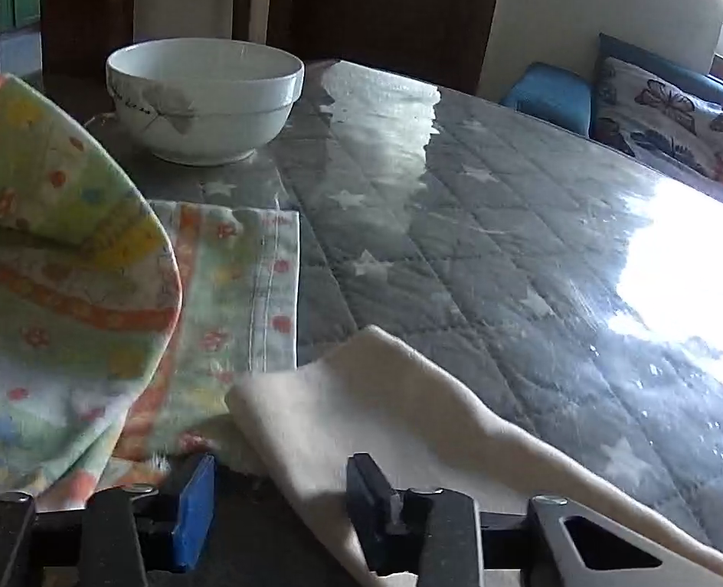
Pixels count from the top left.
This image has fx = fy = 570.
point (x=669, y=351) depth = 29.3 cm
estimated depth of point (x=368, y=210) = 35.0 cm
depth of point (x=258, y=104) = 34.2 cm
viewer distance to point (x=676, y=484) = 21.3 cm
point (x=353, y=187) distance from lens = 37.3 cm
lens-to-point (x=308, y=295) distance = 27.0 cm
depth at point (x=600, y=99) = 158.0 cm
straight-line distance point (x=600, y=99) to point (x=258, y=104) = 155.4 cm
